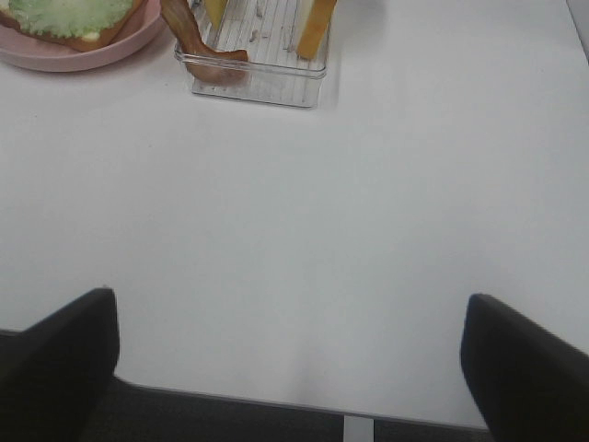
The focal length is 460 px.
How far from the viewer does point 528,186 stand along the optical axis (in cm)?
40.1

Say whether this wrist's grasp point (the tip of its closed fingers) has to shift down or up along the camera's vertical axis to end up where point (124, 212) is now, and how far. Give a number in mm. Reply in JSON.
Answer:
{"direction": "up", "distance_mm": 25}

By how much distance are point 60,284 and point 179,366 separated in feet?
0.35

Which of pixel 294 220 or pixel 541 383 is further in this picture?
pixel 294 220

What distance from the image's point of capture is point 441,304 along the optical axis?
34.0 cm

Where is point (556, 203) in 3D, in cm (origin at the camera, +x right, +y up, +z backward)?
(22.2, 0.0, -39.3)

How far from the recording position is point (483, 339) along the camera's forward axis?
11.1 centimetres

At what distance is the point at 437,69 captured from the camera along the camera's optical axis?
1.545 feet

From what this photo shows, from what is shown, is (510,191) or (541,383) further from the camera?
(510,191)

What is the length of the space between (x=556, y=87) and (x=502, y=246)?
206 millimetres

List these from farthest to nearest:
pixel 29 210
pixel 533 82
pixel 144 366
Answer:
pixel 533 82
pixel 29 210
pixel 144 366

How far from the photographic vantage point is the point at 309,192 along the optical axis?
38.4 cm

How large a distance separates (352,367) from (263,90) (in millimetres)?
248

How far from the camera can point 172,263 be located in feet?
1.13

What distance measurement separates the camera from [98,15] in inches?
17.21

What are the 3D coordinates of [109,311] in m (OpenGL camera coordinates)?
(-0.045, -0.026, -0.113)

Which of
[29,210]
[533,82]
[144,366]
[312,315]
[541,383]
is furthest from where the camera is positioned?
[533,82]

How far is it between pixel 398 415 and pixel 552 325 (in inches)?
5.34

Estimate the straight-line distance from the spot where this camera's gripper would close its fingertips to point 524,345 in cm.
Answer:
5.3

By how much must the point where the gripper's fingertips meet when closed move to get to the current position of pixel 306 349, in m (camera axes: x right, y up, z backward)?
(0.008, -0.069, -0.197)

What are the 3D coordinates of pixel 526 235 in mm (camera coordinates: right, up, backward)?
(188, -25, -376)

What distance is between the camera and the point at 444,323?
33.3 cm

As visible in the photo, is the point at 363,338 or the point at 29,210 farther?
the point at 29,210

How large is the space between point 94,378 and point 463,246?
317mm

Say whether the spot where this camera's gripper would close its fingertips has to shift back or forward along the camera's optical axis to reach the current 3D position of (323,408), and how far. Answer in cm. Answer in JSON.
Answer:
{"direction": "forward", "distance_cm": 17.9}

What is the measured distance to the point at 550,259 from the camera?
0.37 meters

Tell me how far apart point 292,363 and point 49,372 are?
24.2 centimetres
